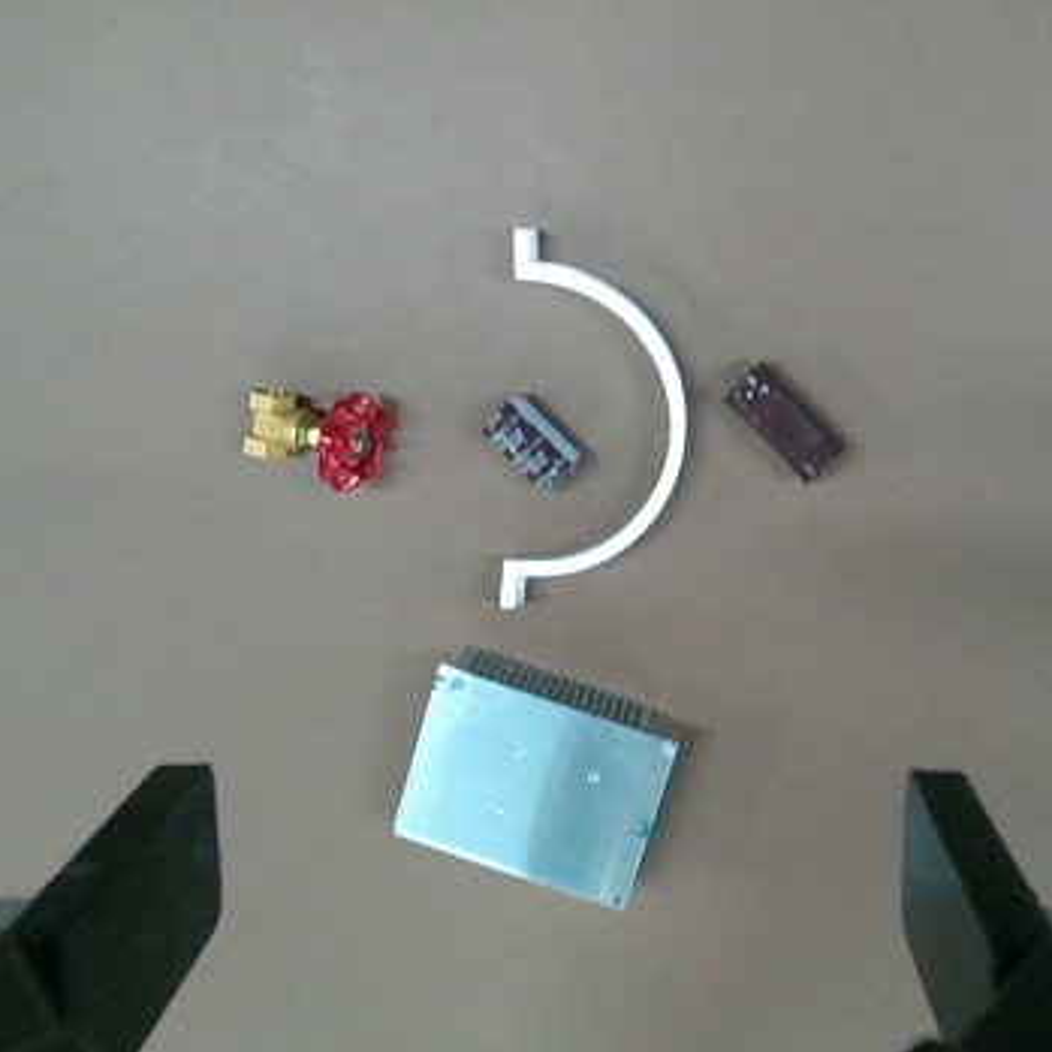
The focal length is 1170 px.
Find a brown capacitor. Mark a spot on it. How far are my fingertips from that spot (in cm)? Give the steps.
Where the fingertips would meet: at (560, 834), depth ~ 16.4 cm
Brown capacitor: at (782, 423), depth ~ 59.3 cm
Forward = object depth - fingertip depth = 59.3 - 16.4 = 42.9 cm
Right of the fingertips ~ 8.5 cm
Down from the fingertips ~ -4.7 cm
Distance = sqrt(forward**2 + right**2 + down**2) = sqrt(42.9**2 + 8.5**2 + (-4.7)**2) = 44.0 cm
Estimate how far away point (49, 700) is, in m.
0.671
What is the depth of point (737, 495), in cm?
62.0
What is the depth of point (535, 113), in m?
0.610
